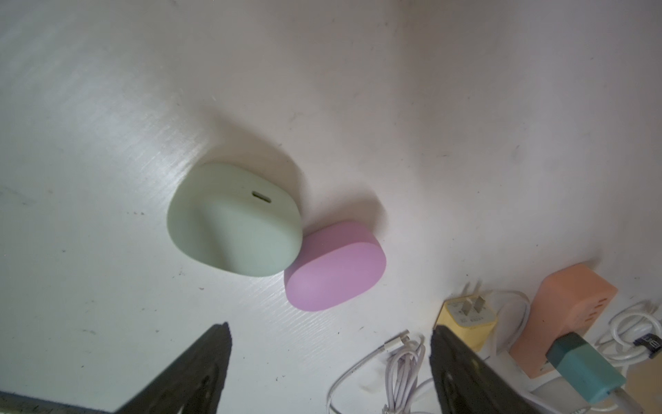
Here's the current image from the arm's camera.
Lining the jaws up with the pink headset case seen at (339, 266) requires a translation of 5 millimetres right and 4 millimetres up.
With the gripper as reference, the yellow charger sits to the right.
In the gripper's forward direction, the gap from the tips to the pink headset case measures 36 millimetres.
